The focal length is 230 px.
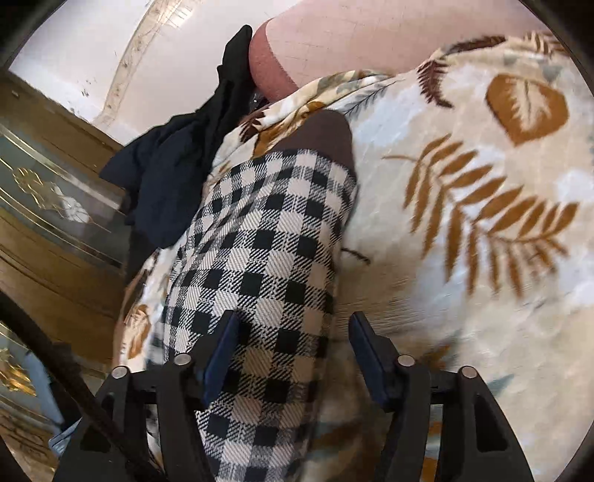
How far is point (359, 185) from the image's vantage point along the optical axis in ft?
0.615

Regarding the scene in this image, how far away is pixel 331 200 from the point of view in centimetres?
15.5

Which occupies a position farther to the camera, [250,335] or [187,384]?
[250,335]

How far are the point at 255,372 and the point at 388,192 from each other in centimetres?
15.5

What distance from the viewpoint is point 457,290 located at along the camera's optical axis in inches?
4.06

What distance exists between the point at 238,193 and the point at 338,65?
0.317m

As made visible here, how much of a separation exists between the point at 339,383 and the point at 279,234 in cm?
10.0

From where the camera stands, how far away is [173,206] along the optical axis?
1.304ft

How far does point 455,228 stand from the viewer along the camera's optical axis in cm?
12.1

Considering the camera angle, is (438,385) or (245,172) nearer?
(438,385)

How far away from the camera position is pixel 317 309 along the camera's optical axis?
12.7cm

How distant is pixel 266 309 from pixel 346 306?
0.191 ft

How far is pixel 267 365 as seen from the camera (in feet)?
0.353

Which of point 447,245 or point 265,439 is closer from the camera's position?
point 265,439

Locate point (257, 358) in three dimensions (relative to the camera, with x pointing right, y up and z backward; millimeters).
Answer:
(-18, -53, -108)

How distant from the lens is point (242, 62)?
355 mm

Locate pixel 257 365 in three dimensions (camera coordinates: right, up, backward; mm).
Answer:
(-18, -57, -107)

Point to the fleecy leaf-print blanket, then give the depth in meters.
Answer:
[464, 223], 0.120 meters
